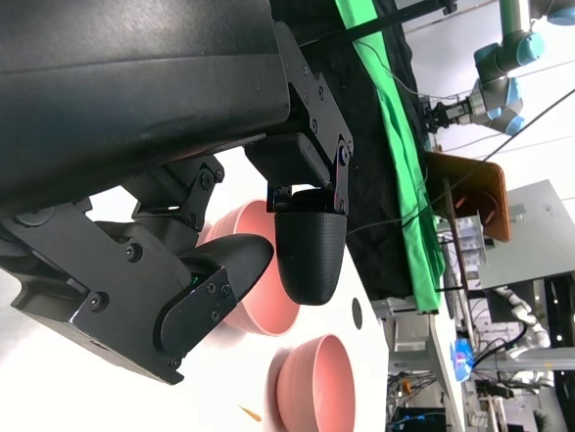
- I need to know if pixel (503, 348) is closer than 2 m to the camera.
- No.
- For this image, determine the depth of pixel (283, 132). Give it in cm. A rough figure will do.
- 12 cm or so.
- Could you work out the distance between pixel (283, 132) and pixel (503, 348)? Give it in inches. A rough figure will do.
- Straight line: 142 in.
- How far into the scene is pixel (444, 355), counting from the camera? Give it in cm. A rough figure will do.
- Estimated at 148 cm.
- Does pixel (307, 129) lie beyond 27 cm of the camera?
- No.
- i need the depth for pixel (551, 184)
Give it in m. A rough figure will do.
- 1.69 m from the camera.
